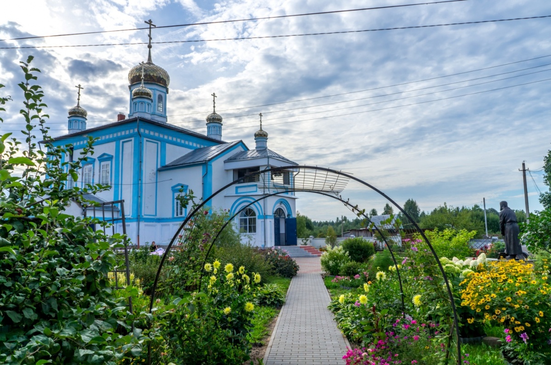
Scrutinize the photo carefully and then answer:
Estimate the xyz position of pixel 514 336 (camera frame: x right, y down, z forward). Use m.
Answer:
(2.93, 1.90, 4.62)

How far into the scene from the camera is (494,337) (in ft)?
18.0

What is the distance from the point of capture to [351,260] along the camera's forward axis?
602 inches

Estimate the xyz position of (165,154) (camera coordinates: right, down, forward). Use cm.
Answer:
(-764, -196, 2614)

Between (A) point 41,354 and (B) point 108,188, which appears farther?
(B) point 108,188

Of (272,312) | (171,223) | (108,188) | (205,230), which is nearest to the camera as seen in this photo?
(108,188)

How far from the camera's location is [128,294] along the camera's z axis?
7.84ft

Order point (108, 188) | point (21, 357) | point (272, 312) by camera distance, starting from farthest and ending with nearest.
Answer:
point (272, 312)
point (108, 188)
point (21, 357)

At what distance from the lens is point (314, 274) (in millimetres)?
15102

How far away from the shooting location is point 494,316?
4645mm

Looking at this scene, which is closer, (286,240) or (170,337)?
(170,337)

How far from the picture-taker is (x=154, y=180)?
25.5m

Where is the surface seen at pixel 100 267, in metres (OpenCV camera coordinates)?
(-1.05, 0.51, 2.26)

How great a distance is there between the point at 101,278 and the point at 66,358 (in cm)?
52

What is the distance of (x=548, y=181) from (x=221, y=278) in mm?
25899

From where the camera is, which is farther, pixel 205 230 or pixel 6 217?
pixel 205 230

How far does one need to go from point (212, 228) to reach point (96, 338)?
560 cm

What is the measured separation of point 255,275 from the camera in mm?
6125

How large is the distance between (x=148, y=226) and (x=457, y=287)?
22.1 m

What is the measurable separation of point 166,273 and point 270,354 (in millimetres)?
1992

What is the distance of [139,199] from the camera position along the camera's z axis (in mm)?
24359

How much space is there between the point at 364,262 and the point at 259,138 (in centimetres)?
1459

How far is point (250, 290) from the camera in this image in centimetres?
552
